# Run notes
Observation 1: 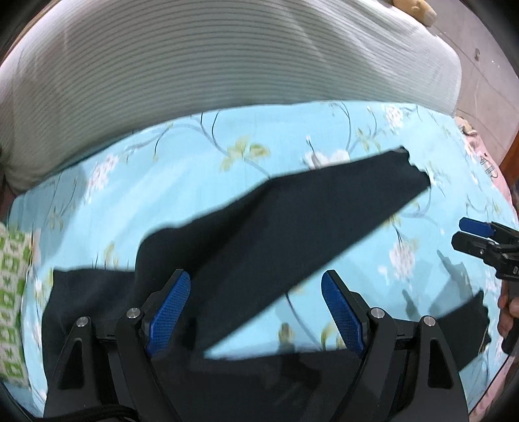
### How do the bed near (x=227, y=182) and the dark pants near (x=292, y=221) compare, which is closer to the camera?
The dark pants

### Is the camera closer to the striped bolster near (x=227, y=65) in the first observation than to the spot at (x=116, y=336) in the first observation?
Nope

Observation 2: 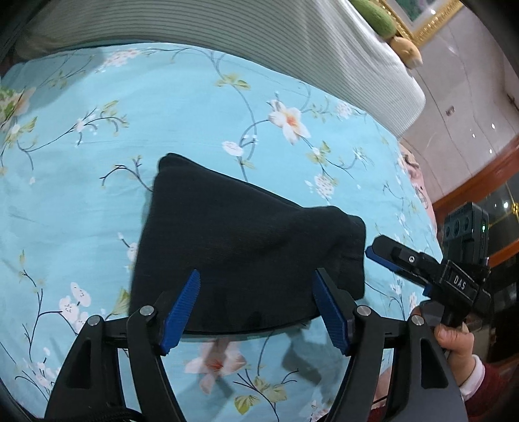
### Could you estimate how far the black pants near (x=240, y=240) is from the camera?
17.1 cm

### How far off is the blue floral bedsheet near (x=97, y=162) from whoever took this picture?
18.4 cm

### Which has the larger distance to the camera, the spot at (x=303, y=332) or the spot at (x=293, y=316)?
The spot at (x=303, y=332)

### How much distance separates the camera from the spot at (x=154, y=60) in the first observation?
21.5 cm

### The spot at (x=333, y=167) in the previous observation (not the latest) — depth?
28.6 cm

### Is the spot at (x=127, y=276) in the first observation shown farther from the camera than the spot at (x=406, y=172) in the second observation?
Nope

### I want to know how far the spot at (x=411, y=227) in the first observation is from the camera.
25.2 cm

